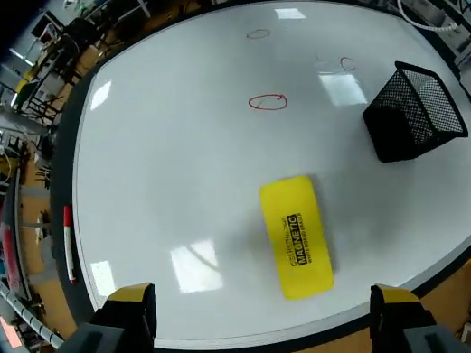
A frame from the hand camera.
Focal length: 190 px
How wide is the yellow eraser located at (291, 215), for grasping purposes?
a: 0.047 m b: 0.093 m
a: 0.047 m
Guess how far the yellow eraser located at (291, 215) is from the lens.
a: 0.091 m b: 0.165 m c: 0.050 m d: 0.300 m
b: 0.165 m
